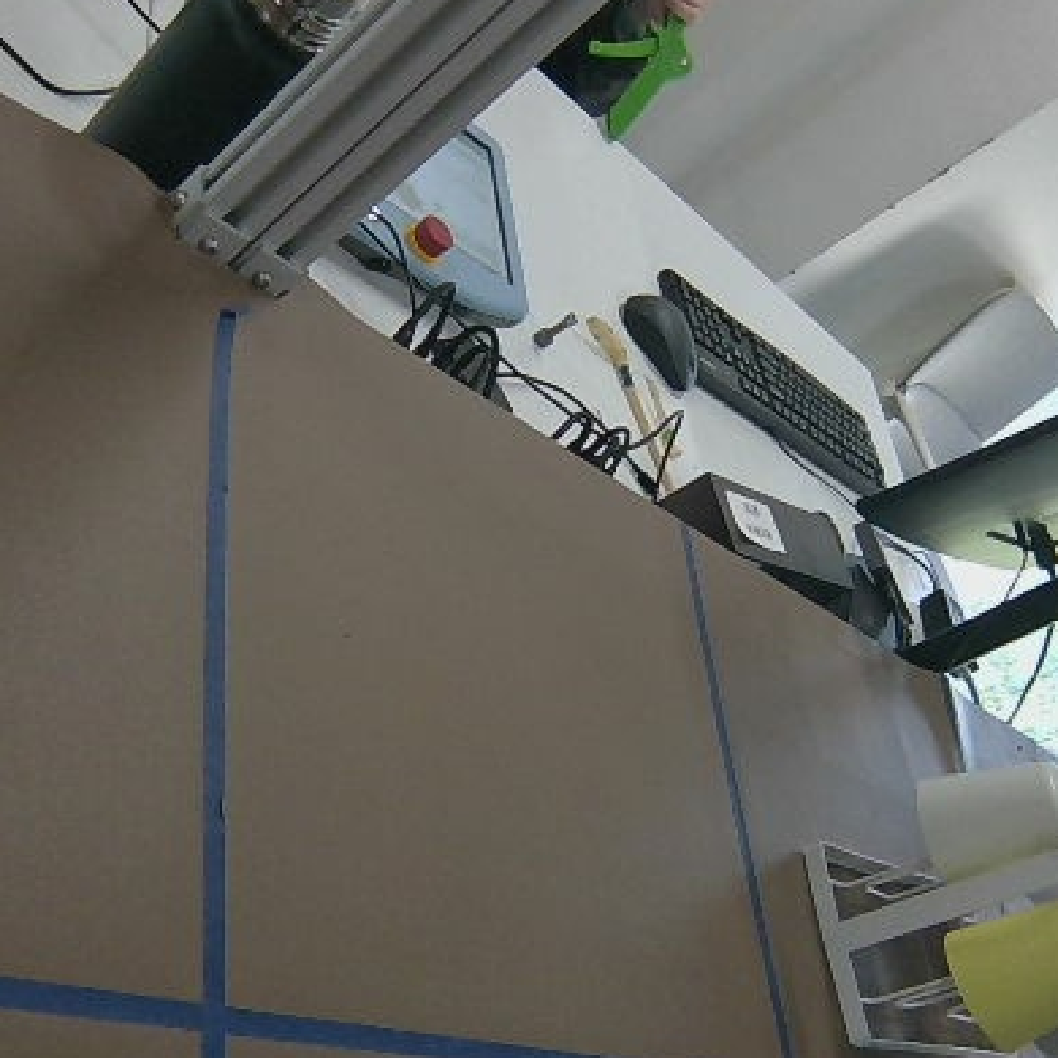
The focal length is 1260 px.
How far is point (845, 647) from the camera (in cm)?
104.9
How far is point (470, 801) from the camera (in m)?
0.610
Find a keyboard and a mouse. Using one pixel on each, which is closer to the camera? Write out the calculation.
Keyboard: at (744, 373), depth ≈ 139.6 cm
Mouse: at (655, 318), depth ≈ 124.0 cm
Comparison: 124.0 < 139.6
Closer to the camera: mouse
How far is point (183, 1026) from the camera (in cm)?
44.2
